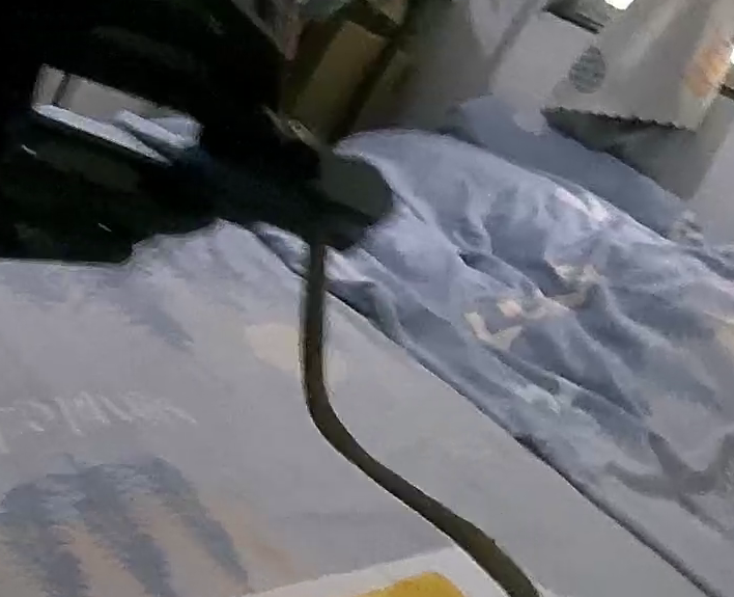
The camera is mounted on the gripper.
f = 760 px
- How far off is the spot at (339, 564) from the spot at (659, 240) (centimetres)?
= 83.7
- How far away from the viewer does the spot at (697, 24) sit (centimetres)?
= 128.1
- Do you think the spot at (158, 52) or the spot at (339, 564) is closer to the camera?
= spot at (158, 52)
- Using depth, how far is the spot at (697, 24) from the spot at (551, 336) (centimetres)?
= 81.4
